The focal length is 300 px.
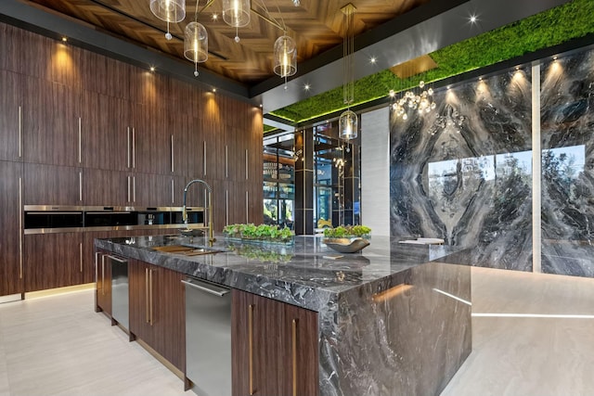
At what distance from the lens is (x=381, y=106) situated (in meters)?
7.40

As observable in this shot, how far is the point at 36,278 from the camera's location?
12.8ft

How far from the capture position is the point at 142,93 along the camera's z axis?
16.3 feet

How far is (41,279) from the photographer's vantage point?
3.93m

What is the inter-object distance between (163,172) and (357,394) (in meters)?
4.91

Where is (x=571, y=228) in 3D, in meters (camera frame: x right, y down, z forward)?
(4.70, 0.52, 5.18)

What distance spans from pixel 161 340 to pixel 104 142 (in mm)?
3622

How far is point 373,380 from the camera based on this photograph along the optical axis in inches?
47.1

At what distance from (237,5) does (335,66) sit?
3164 millimetres

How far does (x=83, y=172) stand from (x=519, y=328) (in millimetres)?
5575

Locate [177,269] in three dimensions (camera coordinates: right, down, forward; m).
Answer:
(-0.72, 0.43, 1.83)

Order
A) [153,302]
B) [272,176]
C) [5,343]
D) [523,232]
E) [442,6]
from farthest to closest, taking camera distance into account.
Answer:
[272,176]
[523,232]
[442,6]
[5,343]
[153,302]

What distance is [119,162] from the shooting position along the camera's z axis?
15.2 feet

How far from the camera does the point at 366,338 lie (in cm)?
116

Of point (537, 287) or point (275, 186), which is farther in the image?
point (275, 186)

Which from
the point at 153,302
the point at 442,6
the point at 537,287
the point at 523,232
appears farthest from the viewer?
the point at 523,232

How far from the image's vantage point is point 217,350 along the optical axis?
5.09 ft

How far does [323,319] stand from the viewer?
106 centimetres

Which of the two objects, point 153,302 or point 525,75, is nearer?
point 153,302

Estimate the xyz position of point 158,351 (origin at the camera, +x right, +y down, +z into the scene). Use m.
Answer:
(-0.95, 1.05, 2.07)

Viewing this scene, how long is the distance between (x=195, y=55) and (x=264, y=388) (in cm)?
253

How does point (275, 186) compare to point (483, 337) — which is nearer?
point (483, 337)

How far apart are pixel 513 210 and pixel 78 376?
682 cm
